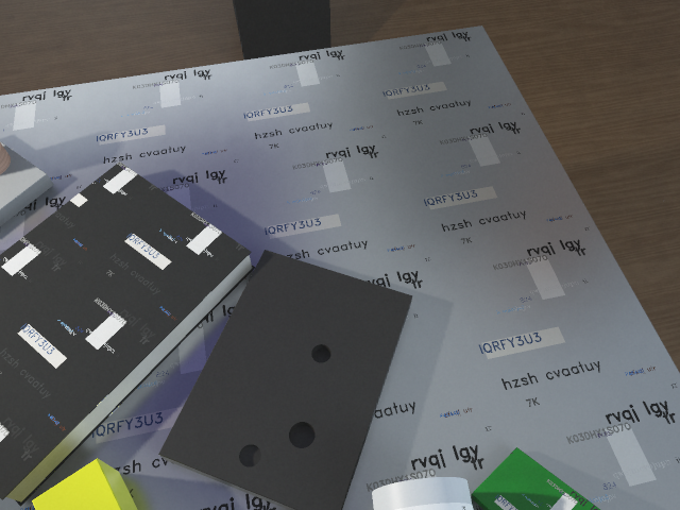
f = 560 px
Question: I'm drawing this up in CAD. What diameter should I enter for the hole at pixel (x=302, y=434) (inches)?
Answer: ~0.7 inches

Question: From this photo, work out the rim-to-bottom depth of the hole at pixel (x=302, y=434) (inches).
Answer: ~0.4 inches

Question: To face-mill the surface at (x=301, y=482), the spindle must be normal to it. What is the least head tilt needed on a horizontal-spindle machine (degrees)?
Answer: ~90°

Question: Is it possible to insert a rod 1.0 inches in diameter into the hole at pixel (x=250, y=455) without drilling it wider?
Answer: nope

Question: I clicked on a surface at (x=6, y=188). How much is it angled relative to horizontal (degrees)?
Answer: ~0°

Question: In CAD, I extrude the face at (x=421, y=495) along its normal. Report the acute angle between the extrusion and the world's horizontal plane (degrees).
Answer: ~83°

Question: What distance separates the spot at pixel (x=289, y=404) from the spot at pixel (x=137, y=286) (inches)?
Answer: ~6.3 inches

